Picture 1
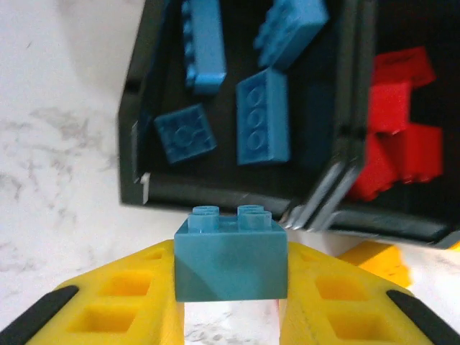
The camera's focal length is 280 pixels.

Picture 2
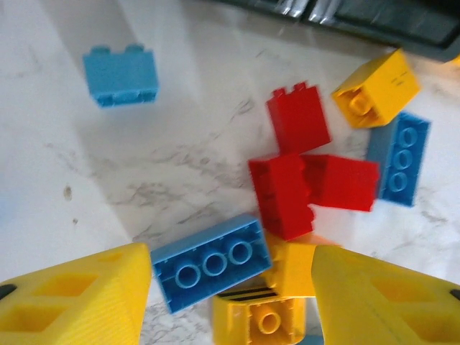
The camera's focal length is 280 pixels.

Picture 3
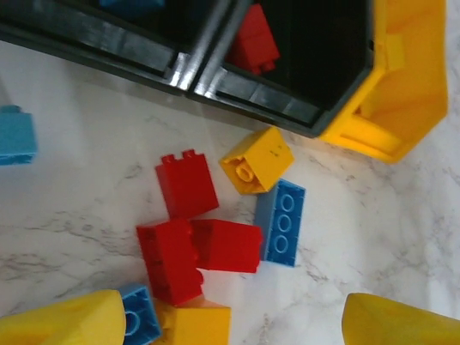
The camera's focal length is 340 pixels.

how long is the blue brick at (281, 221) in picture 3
Estimated 64 mm.
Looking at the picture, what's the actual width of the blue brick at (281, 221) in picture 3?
37 mm
